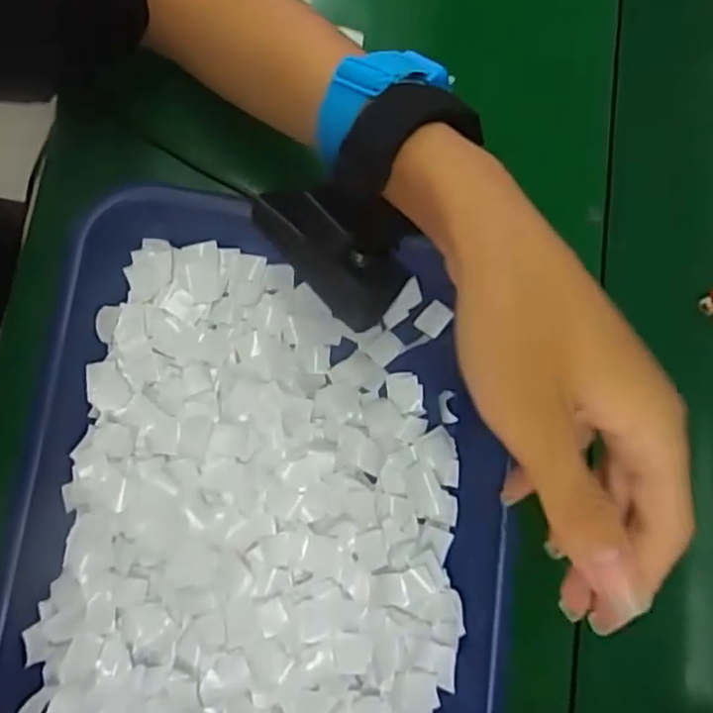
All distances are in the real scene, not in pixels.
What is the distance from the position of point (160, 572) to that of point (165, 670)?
1.84 inches

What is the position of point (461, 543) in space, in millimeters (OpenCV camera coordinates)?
(56, 98, 372)

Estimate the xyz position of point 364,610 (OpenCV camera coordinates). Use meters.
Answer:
(0.003, 0.128, 0.357)

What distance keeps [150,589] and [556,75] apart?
52.8 cm

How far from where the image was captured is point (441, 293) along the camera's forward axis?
381 mm

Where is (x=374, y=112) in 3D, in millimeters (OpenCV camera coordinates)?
(7, -93, 233)

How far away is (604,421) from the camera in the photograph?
8.57 inches

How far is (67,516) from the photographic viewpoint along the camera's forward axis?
0.341 m

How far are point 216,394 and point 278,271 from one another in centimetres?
7.7

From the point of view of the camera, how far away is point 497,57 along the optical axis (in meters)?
0.577

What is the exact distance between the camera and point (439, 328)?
38.0cm

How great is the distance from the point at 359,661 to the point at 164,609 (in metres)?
0.103

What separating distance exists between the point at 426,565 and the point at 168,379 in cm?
17.0

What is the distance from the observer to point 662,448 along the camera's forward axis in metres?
0.216

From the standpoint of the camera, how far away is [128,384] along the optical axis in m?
0.348

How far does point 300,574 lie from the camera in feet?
1.163

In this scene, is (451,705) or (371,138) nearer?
(371,138)

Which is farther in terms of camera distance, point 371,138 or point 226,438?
point 226,438

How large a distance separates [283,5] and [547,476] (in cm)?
22.3

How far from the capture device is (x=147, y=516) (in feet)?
1.141
